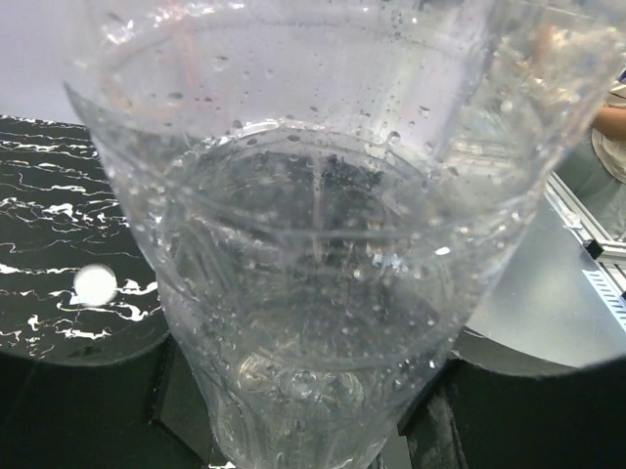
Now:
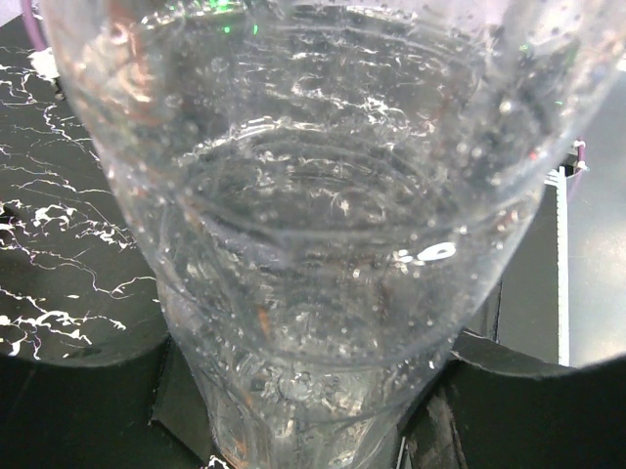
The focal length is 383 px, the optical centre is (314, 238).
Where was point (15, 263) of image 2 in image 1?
out of view
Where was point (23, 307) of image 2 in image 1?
out of view
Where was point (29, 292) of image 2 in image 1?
out of view
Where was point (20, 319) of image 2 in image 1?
out of view
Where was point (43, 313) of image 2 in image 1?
out of view
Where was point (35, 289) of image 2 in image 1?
out of view
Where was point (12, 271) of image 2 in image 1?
out of view
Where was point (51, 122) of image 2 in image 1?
out of view
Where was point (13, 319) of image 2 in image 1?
out of view
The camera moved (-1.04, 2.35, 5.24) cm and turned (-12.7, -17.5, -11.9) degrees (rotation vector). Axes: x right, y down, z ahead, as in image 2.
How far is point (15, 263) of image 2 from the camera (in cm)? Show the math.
Same point in image 1: out of view, so can't triangulate
Estimated depth ≈ 38.2 cm
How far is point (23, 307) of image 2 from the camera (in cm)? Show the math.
Same point in image 1: out of view, so can't triangulate
Estimated depth ≈ 35.7 cm
